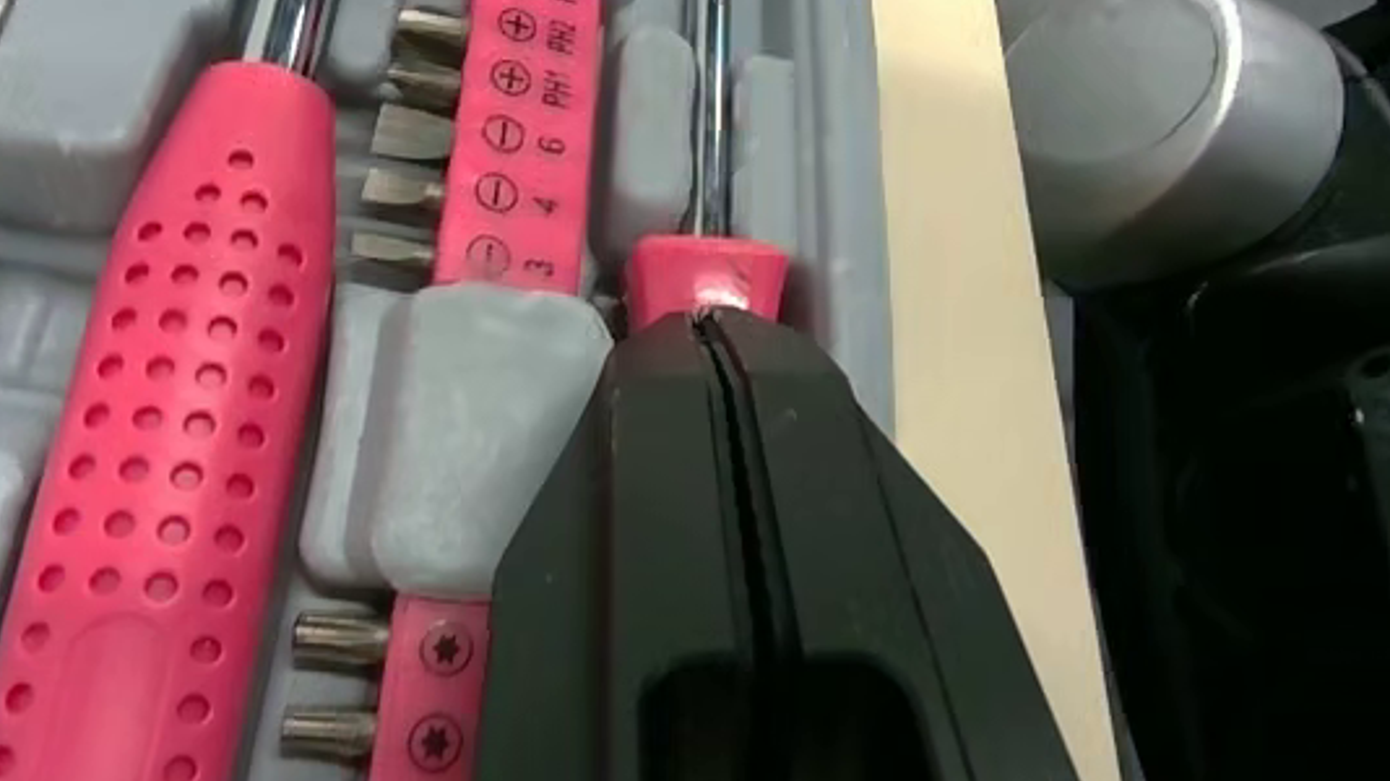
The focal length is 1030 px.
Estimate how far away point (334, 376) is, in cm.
10.0
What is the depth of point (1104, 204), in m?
0.251
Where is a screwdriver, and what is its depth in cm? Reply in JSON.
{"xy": [110, 730], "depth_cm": 8.0}
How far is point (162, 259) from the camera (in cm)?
9.6
